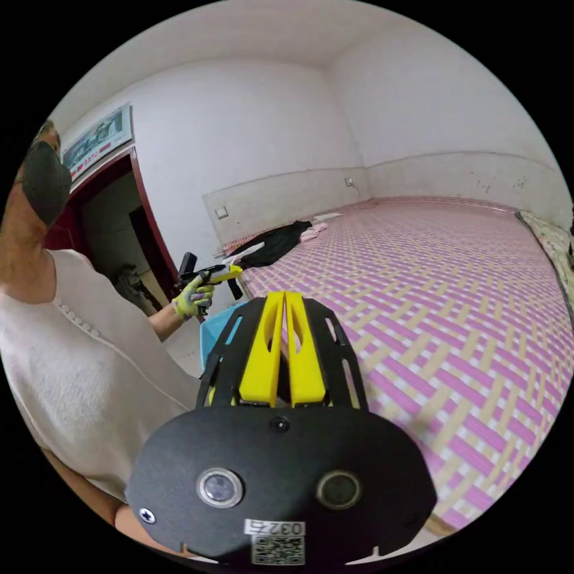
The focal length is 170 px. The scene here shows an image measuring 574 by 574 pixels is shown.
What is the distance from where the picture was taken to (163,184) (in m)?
1.00

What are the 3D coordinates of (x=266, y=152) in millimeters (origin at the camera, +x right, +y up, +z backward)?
(-195, 1357, -1294)

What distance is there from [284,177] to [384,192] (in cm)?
133.6

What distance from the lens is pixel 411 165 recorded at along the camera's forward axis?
4.038ft

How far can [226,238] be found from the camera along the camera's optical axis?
141.6cm

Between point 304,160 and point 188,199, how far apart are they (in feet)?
4.00

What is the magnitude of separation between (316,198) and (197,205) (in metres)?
1.20

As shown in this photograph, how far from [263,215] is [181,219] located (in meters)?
0.75

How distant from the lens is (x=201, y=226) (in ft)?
4.17

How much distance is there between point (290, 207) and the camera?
5.152 ft

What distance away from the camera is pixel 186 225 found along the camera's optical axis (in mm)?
1208

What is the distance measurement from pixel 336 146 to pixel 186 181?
5.597 feet

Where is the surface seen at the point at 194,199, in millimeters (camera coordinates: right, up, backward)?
(-784, 790, -1172)

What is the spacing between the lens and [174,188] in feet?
3.47

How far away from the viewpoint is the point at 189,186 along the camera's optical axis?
1.12 m

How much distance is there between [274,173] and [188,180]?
0.81 meters

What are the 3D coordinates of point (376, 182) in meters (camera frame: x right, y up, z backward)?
(1.189, 1.459, -1.749)

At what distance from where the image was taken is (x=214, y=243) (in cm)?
136.5
